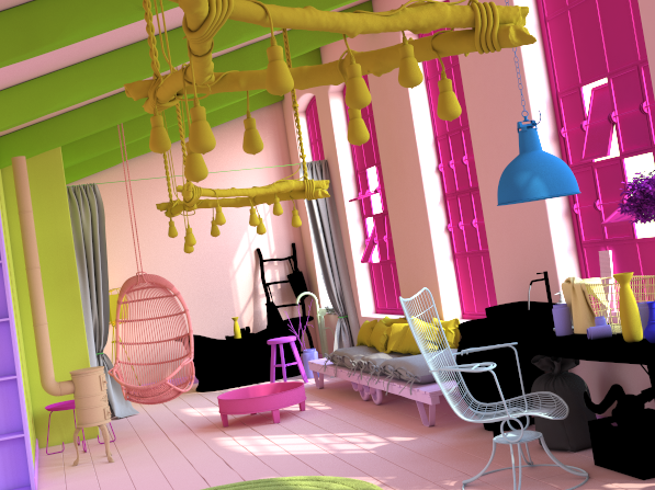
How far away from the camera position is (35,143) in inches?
361

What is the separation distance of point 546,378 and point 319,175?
614cm

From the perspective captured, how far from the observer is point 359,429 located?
852 centimetres

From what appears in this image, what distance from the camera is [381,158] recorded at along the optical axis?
10.6m

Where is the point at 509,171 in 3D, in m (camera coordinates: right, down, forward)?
(1.14, -0.46, 6.10)

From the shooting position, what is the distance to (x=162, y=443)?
30.3 ft

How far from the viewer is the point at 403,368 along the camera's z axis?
8634mm

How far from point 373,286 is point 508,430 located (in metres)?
4.69

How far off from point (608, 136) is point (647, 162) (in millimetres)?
6761

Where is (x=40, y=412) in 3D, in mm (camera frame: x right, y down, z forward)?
(-2944, 1715, 10006)

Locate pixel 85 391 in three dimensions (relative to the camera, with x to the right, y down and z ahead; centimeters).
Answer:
(-215, 130, 867)

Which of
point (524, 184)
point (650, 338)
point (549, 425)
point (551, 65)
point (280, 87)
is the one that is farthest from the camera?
point (551, 65)

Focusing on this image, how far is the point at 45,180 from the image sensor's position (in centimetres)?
1012

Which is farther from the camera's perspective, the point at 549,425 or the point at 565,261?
the point at 565,261

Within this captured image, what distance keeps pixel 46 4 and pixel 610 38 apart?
12.3 feet

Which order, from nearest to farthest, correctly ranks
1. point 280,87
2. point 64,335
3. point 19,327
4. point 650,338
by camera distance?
point 280,87
point 650,338
point 19,327
point 64,335

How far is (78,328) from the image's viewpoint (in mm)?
10146

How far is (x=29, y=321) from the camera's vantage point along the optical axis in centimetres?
1002

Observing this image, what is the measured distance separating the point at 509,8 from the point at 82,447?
7167 mm

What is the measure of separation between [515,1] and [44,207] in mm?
5372

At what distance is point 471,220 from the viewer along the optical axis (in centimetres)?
917

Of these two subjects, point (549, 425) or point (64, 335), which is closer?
point (549, 425)

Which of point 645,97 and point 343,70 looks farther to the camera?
point 645,97
